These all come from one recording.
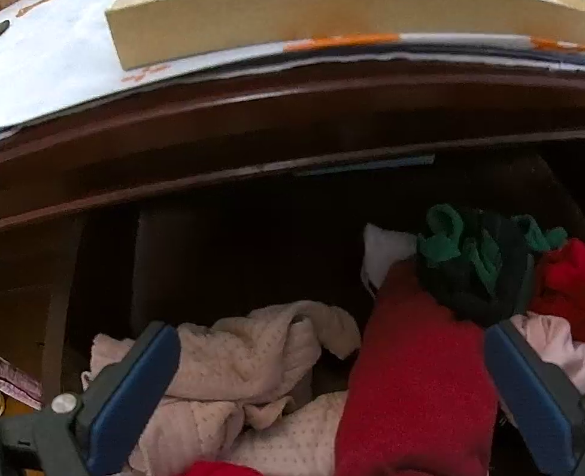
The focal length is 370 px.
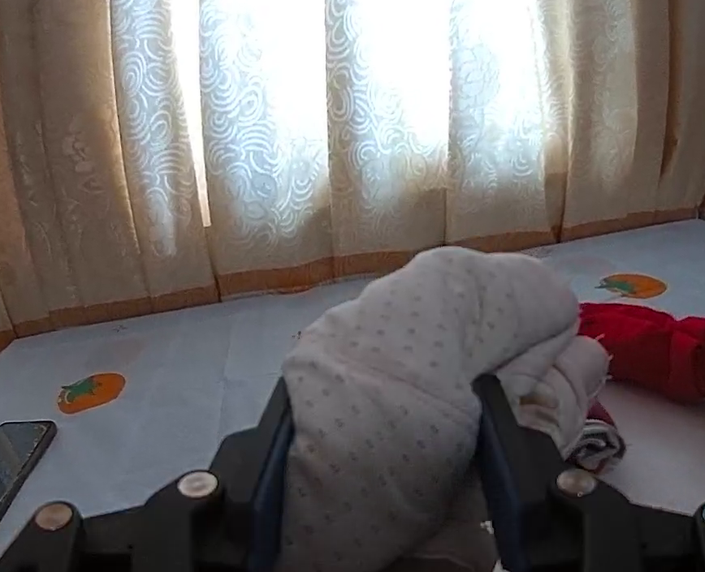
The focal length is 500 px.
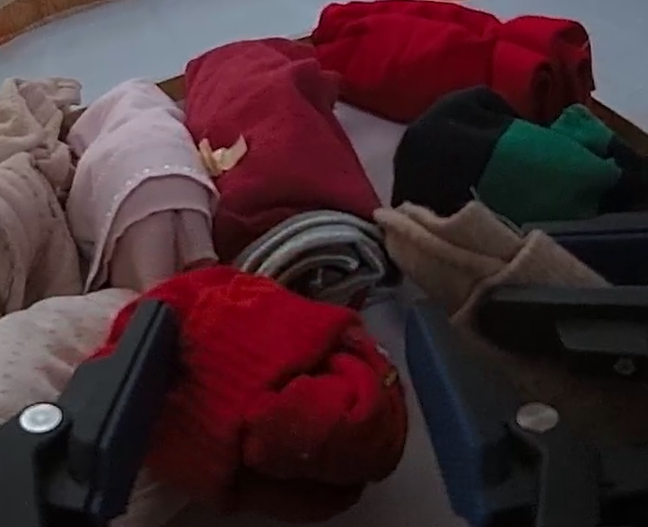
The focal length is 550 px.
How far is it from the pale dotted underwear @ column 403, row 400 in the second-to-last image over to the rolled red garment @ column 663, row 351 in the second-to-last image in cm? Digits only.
29.8
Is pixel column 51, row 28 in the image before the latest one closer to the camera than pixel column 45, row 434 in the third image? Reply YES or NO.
NO.
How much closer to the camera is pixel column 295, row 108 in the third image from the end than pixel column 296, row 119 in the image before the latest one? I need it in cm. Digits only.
48.1
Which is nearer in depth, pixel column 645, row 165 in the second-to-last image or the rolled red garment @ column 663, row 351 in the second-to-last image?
rolled red garment @ column 663, row 351 in the second-to-last image
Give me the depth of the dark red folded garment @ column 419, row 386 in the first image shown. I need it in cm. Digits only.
14.1
